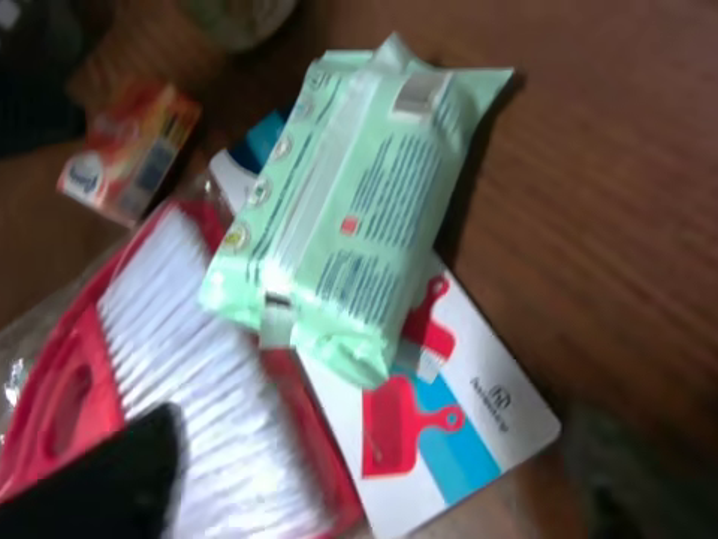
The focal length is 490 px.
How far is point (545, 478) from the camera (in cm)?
13.9
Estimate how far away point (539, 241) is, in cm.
16.4
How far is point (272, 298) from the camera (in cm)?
17.0
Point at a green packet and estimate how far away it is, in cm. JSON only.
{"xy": [317, 267], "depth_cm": 16.4}
